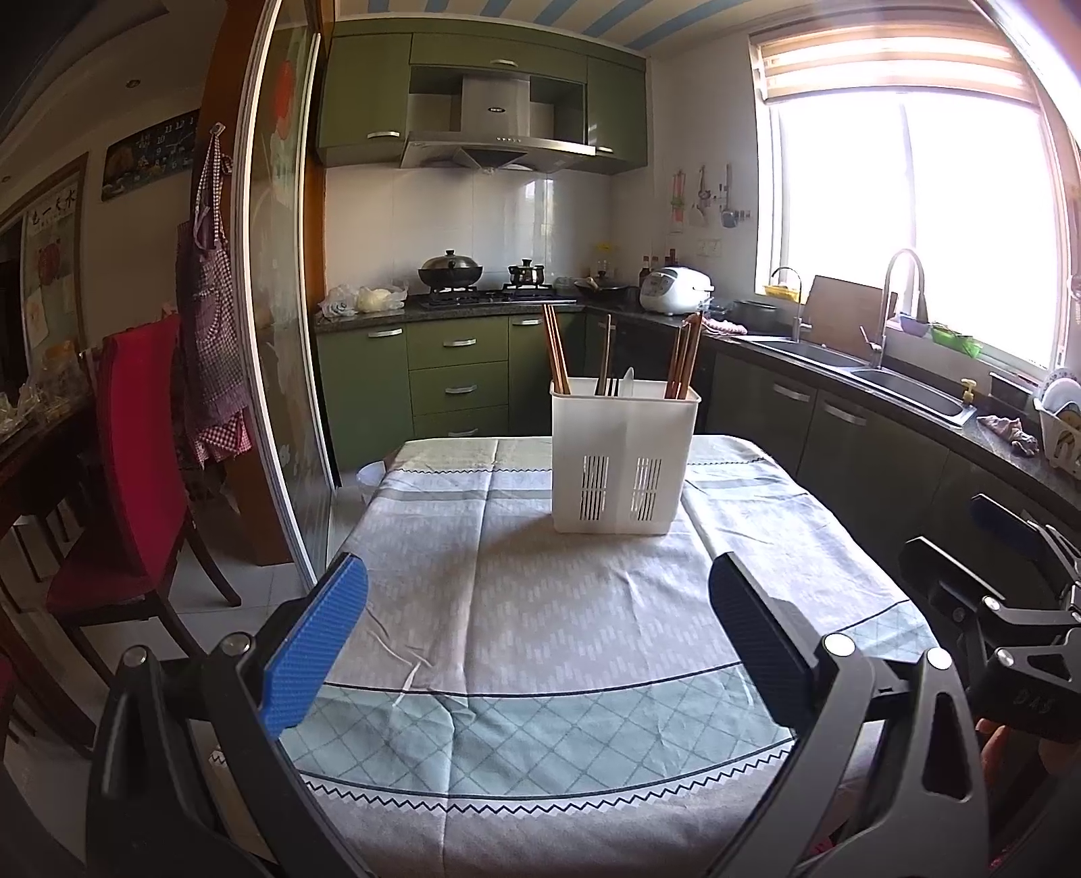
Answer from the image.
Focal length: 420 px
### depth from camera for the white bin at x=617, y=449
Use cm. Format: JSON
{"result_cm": 39.9}

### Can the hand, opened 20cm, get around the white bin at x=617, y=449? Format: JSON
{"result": true}

